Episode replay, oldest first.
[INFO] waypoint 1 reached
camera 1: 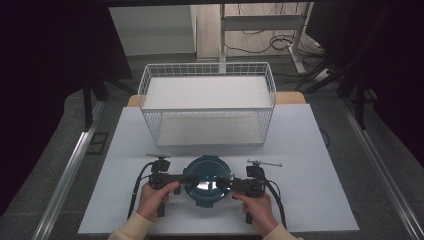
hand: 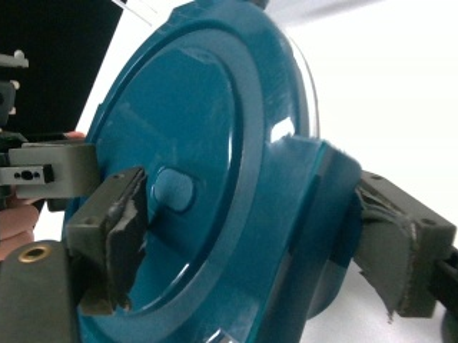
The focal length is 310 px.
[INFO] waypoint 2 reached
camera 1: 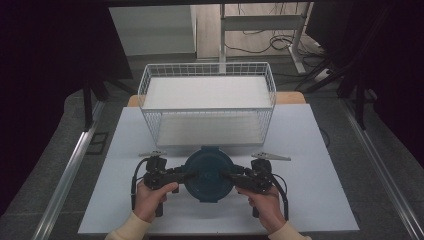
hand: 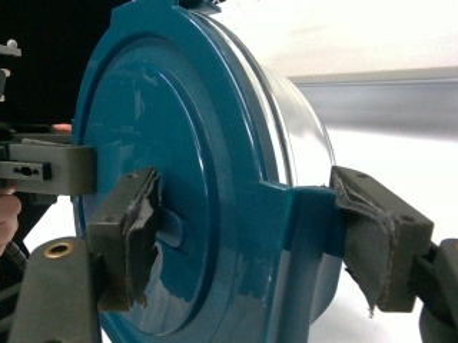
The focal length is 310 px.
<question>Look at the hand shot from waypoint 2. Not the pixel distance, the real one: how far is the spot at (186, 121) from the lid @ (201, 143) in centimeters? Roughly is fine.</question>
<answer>1cm</answer>
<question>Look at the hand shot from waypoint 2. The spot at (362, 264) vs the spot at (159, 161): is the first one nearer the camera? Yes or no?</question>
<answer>yes</answer>
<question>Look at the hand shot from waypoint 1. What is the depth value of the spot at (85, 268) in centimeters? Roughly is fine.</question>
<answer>6cm</answer>
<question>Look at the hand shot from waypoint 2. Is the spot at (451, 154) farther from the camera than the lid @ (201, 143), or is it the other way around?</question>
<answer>the spot at (451, 154)</answer>
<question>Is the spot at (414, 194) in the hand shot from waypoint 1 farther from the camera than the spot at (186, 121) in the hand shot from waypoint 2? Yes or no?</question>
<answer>yes</answer>
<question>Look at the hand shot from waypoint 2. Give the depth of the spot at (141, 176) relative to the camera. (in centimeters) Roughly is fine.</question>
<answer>8cm</answer>
